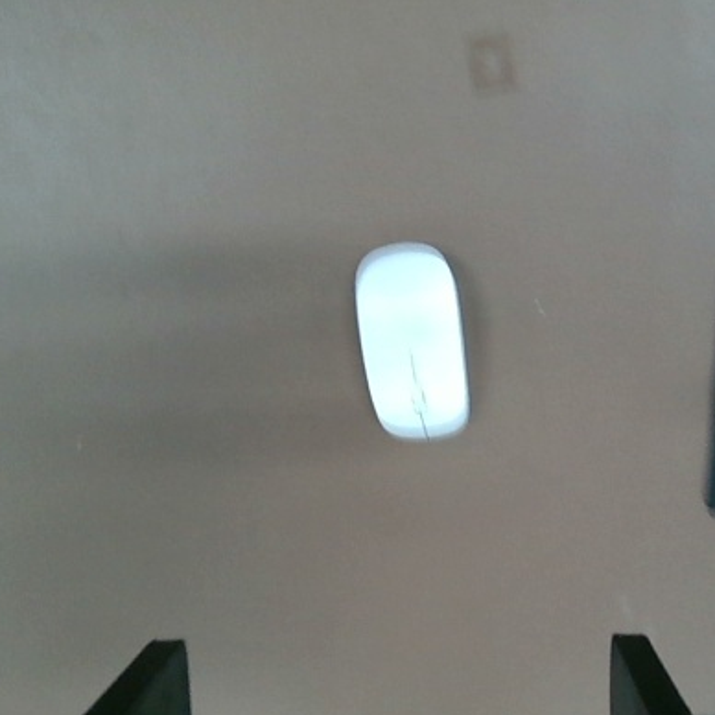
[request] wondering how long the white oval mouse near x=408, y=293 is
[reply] 0.118 meters
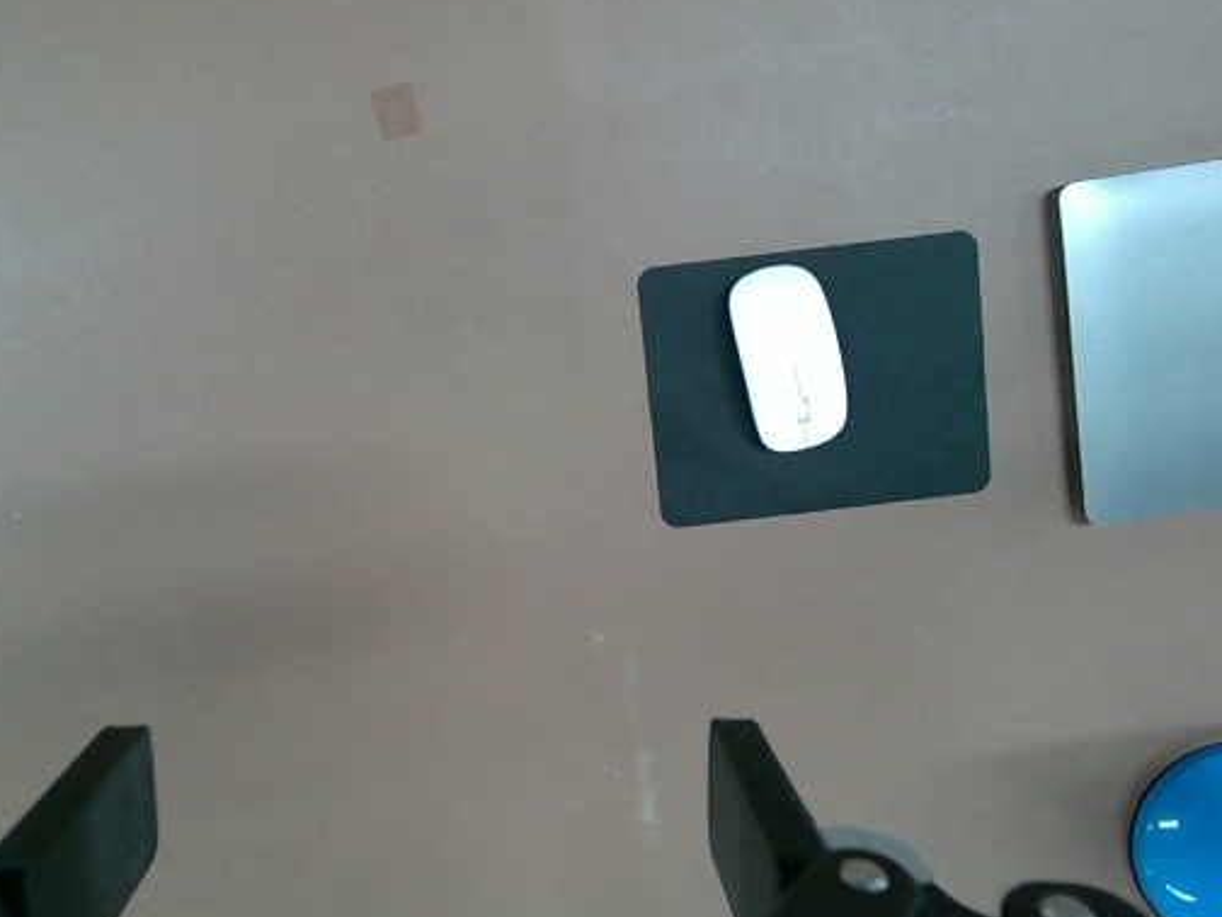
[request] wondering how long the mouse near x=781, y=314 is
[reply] 0.110 meters
